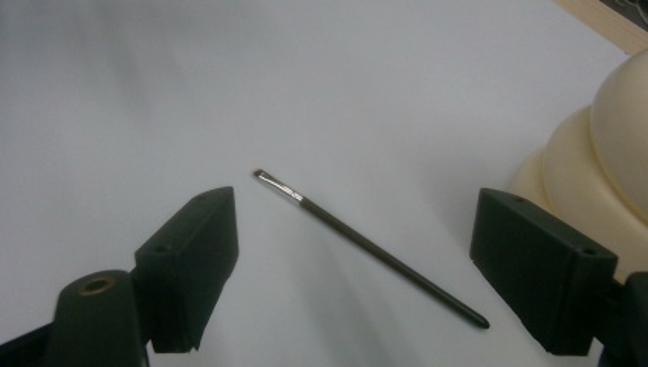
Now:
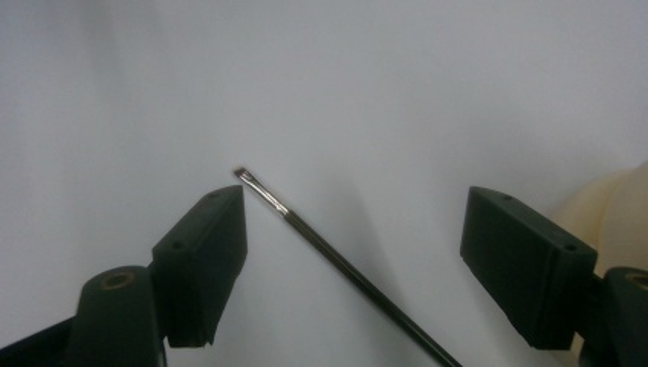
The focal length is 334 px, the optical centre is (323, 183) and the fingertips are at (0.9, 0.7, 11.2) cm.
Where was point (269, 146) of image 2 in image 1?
[280, 150]
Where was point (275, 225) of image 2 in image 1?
[291, 211]
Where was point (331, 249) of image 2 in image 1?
[348, 229]
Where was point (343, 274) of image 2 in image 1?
[364, 249]
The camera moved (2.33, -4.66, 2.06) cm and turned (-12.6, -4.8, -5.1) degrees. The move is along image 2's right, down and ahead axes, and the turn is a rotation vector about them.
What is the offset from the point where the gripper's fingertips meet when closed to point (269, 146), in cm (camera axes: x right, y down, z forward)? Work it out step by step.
Same point in image 1: (280, 150)
Lens distortion: small
Corrected for the turn = (280, 150) rotated by (12.6, 4.8, 5.1) degrees = (313, 71)
Disparity in y = 71 - 146 = -75 px
Pixels from centre = 71 - 183 = -112 px
Depth = (focal length * move down - pixels from centre * move ahead) / disparity = (334 * (-4.66) - (-112) * 2.06) / (-75) = (-1556.44 - (-230.72)) / (-75) = -1325.72 / (-75) = 17.7 cm
Right of the camera = (x - centre x) * depth / focal length = (269 - 323) * 17.7 / 334 = -2.9 cm
Down from the camera = (y - centre y) * depth / focal length = (146 - 183) * 17.7 / 334 = -2.0 cm
Offset = (right, down, depth) - fingertips = (-2.9, -2.0, 17.7) - (0.9, 0.7, 11.2) = (-3.8, -2.7, 6.5) cm
Is that point where the fingertips would close? no
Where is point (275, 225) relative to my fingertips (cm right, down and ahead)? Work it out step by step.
Same point in image 1: (291, 211)
Lens distortion: small
Corrected for the turn = (291, 211) rotated by (12.6, 4.8, 5.1) degrees = (320, 136)
Disparity in y = 136 - 225 = -89 px
Pixels from centre = 136 - 183 = -47 px
Depth = (focal length * move down - pixels from centre * move ahead) / disparity = (334 * (-4.66) - (-47) * 2.06) / (-89) = (-1556.44 - (-96.82)) / (-89) = -1459.62 / (-89) = 16.4 cm
Right of the camera = (x - centre x) * depth / focal length = (275 - 323) * 16.4 / 334 = -2.4 cm
Down from the camera = (y - centre y) * depth / focal length = (225 - 183) * 16.4 / 334 = 2.1 cm
Offset = (right, down, depth) - fingertips = (-2.4, 2.1, 16.4) - (0.9, 0.7, 11.2) = (-3.3, 1.4, 5.2) cm
Is that point where the fingertips would close? no
